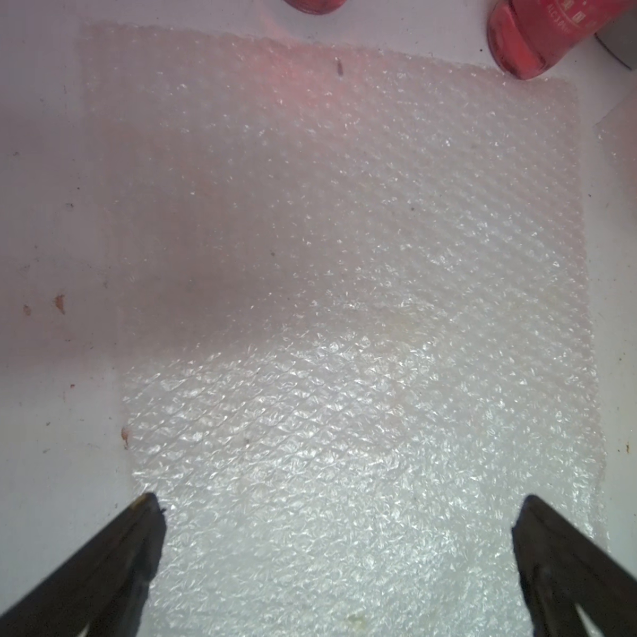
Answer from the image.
Question: How far should you strafe to line up with the bottle @ (534, 29)? A rough figure will do. Reply in plain English.
Answer: Should be 5 inches to the right.

Question: Fingertips: closer than 10 inches to the bubble wrap @ (339, 197)? Yes or no?
Answer: Yes

Question: How far forward of the tool tip is the bottle @ (534, 29), along the tool axis? A rough figure will do. Reply in plain English.
Answer: 8 inches forward.

Question: As seen by the hand camera, should the hand move up or down to line up on the bottle @ (534, 29)? Reply in plain English.
Answer: Head up to aim at the bottle @ (534, 29).

